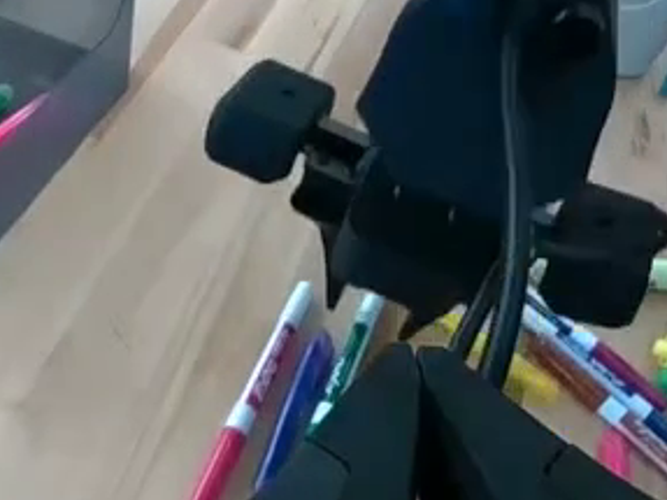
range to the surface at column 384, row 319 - 39.2 cm
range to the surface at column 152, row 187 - 42.5 cm
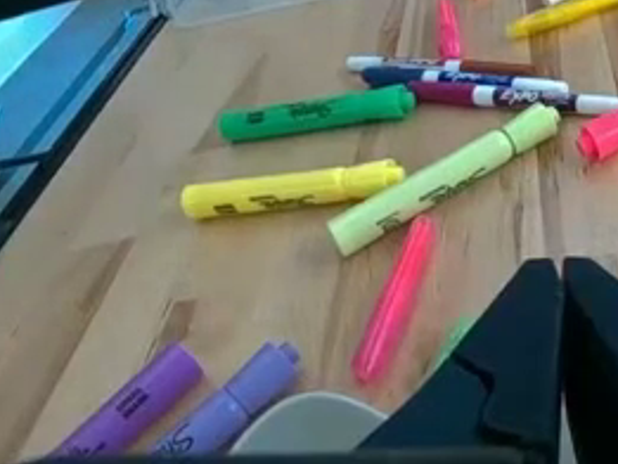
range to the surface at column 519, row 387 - 6.6 cm
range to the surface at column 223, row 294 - 37.5 cm
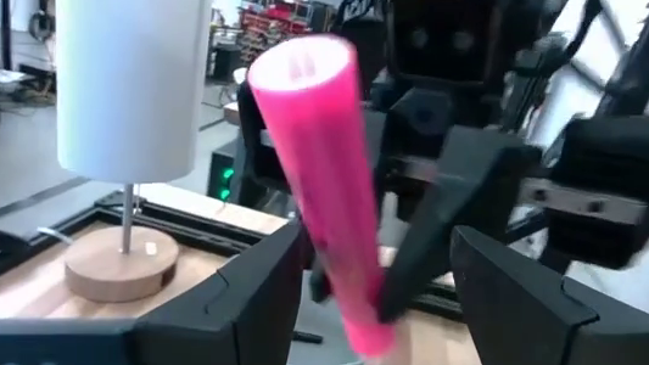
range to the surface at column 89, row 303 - 52.3 cm
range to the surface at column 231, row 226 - 73.0 cm
